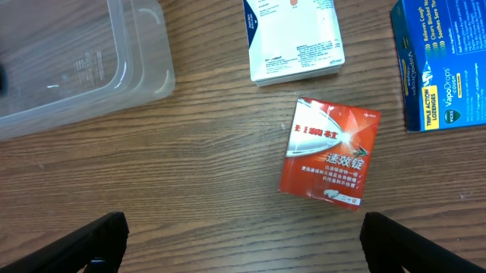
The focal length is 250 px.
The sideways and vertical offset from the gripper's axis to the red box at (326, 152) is 7.3 cm right and 2.9 cm down.
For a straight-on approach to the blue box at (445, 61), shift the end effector 15.6 cm right and 4.5 cm up.
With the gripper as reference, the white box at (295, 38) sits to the right.
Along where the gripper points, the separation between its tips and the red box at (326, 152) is 11.4 cm.
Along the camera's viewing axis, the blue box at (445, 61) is 18.7 cm out.
